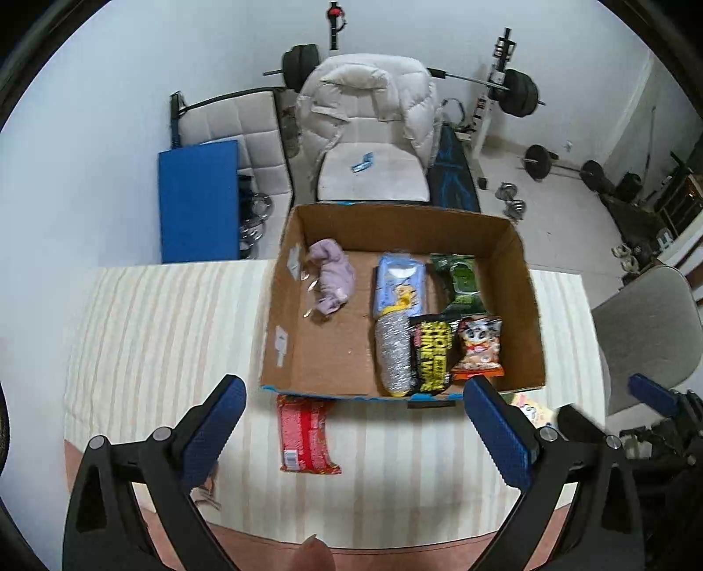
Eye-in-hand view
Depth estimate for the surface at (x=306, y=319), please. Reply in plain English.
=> Around 407 millimeters.
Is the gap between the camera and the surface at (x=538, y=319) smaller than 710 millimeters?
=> Yes
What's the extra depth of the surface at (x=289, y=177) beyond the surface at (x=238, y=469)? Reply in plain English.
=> That's about 589 millimeters.
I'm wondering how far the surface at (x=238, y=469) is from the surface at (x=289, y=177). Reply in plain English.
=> My estimate is 916 millimeters.
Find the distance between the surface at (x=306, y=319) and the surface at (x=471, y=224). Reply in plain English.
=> Close to 293 millimeters.
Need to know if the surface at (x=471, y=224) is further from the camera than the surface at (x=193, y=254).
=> No
